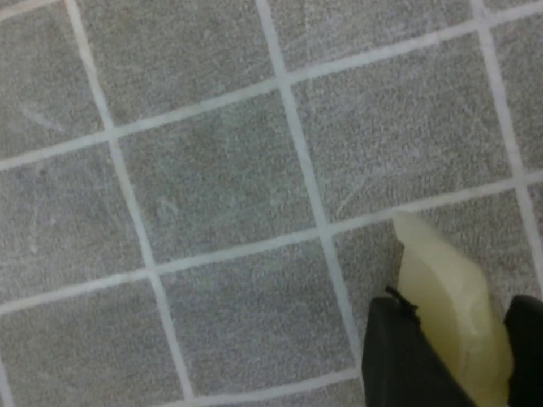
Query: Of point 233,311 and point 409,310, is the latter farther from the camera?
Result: Nope
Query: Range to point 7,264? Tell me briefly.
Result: The camera's distance to point 7,264 comes out to 141mm.
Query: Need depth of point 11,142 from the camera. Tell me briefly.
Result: Point 11,142 lies at roughly 138mm from the camera.
